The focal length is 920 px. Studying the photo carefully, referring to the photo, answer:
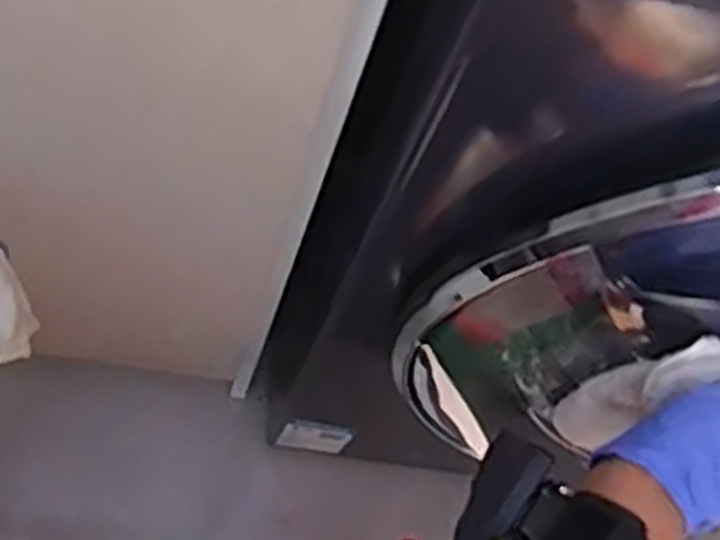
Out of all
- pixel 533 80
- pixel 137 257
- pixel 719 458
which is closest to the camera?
pixel 719 458

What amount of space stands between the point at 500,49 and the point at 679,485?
26.2 centimetres

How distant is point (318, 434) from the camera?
2.883 ft

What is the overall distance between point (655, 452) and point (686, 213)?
0.117 metres

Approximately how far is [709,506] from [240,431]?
0.797 m

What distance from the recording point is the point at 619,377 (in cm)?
54.4

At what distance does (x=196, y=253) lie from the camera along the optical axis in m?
1.028

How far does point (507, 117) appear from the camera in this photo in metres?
0.588

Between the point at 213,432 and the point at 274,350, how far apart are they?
0.452m

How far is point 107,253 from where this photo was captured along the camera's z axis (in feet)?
3.392

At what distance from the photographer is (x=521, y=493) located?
48.0cm

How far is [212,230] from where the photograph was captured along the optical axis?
3.346 ft

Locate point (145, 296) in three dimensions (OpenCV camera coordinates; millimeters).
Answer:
(-246, 30, 1024)

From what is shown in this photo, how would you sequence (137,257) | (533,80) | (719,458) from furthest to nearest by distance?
(137,257), (533,80), (719,458)

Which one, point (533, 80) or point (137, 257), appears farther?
point (137, 257)

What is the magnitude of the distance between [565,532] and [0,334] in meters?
0.292

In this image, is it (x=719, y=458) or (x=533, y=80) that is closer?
(x=719, y=458)

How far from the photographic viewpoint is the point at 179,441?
3.933 ft

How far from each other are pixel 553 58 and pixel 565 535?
0.272 meters

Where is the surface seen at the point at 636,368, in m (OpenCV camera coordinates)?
(0.146, 0.053, 0.533)

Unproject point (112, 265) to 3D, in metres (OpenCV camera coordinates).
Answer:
(-0.286, -0.006, 1.028)

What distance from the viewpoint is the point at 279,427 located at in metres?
0.884
